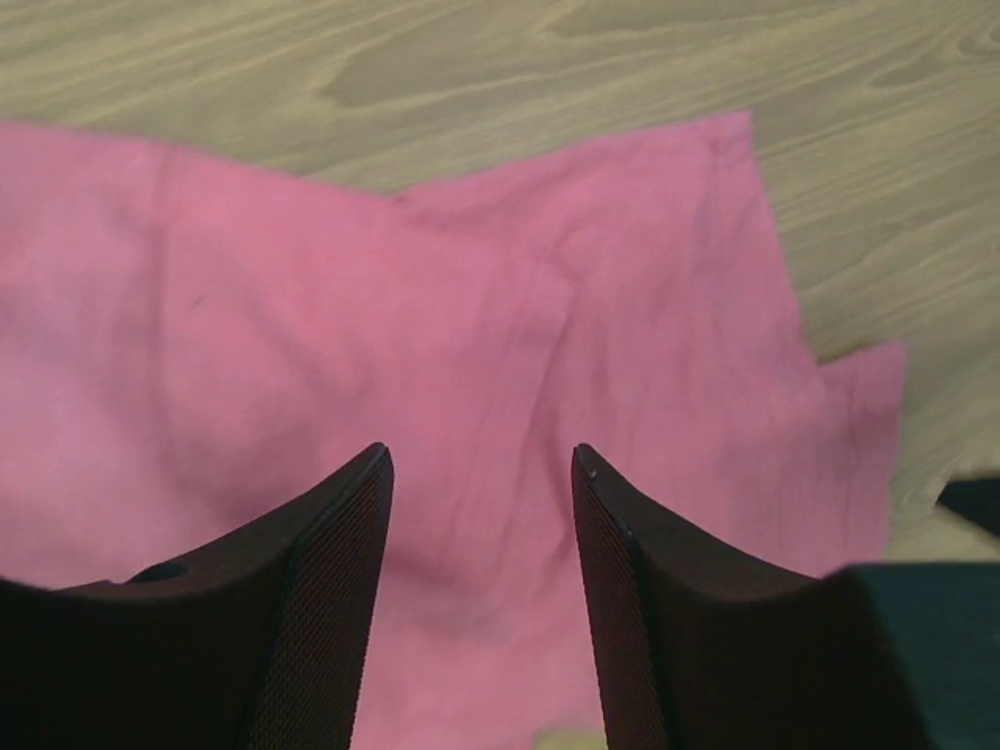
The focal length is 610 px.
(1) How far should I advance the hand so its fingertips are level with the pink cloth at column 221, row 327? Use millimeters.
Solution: about 98 millimeters
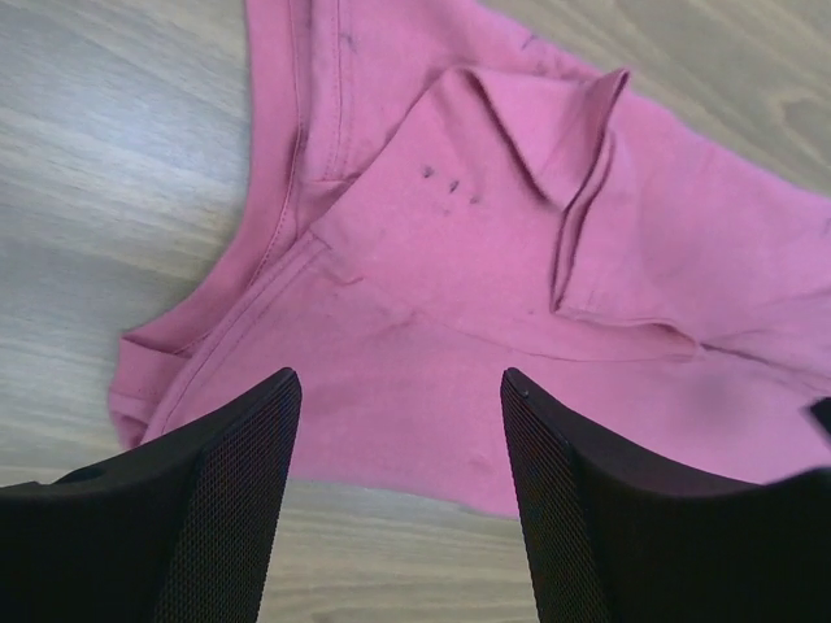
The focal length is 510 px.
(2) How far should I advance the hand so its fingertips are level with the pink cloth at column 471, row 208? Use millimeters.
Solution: about 111 millimeters
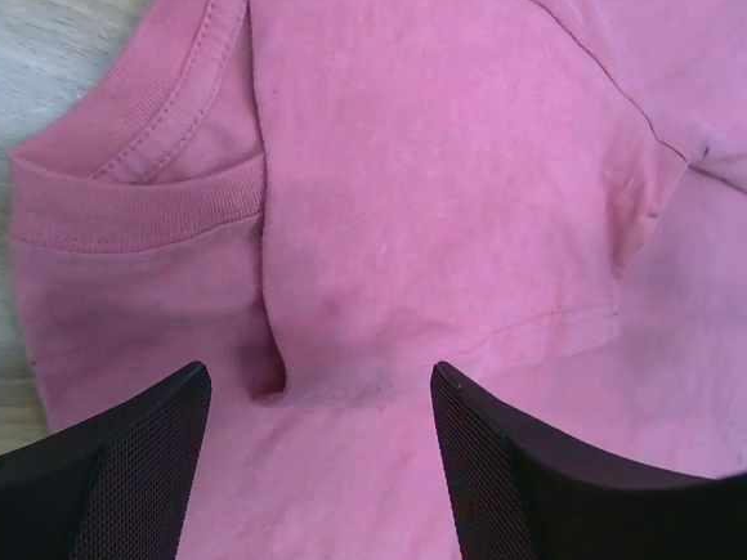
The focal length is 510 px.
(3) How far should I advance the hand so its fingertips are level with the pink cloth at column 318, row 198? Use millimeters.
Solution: about 58 millimeters
